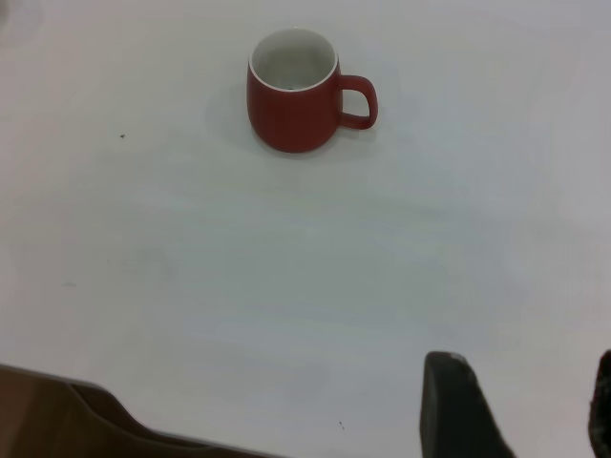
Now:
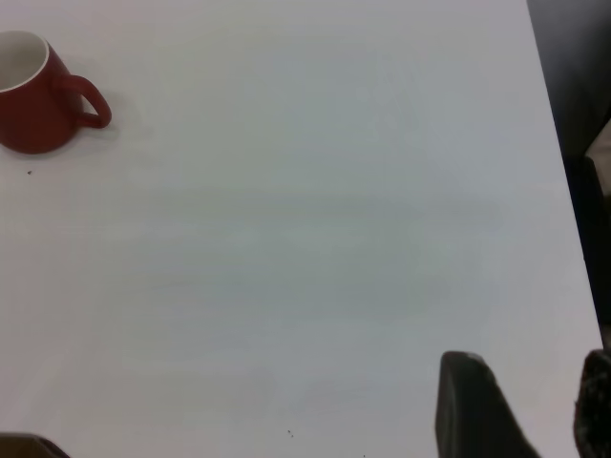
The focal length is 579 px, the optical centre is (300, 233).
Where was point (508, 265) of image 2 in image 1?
[586, 293]
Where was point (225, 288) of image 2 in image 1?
[294, 273]
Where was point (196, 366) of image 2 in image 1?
[257, 345]
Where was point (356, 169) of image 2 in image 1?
[439, 174]
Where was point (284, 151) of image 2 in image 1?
[367, 146]
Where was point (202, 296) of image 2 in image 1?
[271, 278]
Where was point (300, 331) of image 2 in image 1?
[362, 327]
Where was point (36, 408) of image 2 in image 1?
[102, 361]
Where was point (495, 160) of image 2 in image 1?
[586, 184]
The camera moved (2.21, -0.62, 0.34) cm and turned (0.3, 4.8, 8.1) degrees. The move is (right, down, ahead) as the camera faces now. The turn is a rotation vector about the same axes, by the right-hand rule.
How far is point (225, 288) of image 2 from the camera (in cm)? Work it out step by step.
Same point in image 1: (294, 273)
Lens distortion: small
Corrected for the turn = (294, 273) rotated by (-0.3, -4.8, -8.1) degrees = (251, 280)
Disparity in x = 251 - 225 = 26 px
Pixels from centre = 251 - 300 = -49 px
Depth = (focal length · move right - pixels from centre · move ahead) / disparity = (579 · 2.21 - (-49) · 0.34) / 26 = (1279.59 - (-16.66)) / 26 = 1296.25 / 26 = 49.9 cm
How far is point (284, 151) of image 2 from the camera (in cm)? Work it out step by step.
Same point in image 1: (367, 146)
Lens distortion: small
Corrected for the turn = (367, 146) rotated by (-0.3, -4.8, -8.1) degrees = (306, 144)
Disparity in x = 306 - 284 = 22 px
Pixels from centre = 306 - 300 = 6 px
Depth = (focal length · move right - pixels from centre · move ahead) / disparity = (579 · 2.21 - 6 · 0.34) / 22 = (1279.59 - 2.04) / 22 = 1277.55 / 22 = 58.1 cm
